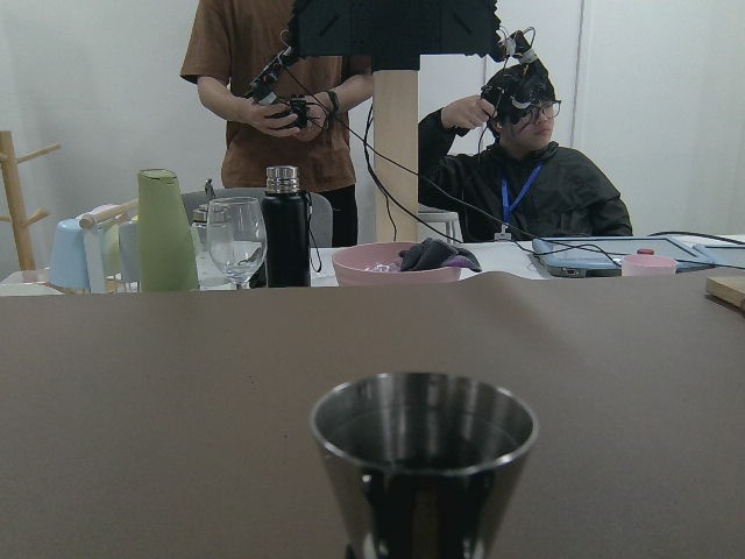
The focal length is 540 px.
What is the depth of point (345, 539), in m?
0.248
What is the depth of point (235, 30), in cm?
149.3
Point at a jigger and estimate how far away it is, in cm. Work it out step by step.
Position in the image: (394, 474)
Endpoints: (325, 465), (522, 465)
Size in pixels = 522 − 325 = 197 px
Actual size ≈ 7.0 cm
Distance from the camera = focal length × actual size / size in pixels = 540 × 7.0 / 197 = 19.2 cm
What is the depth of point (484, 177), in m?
1.596
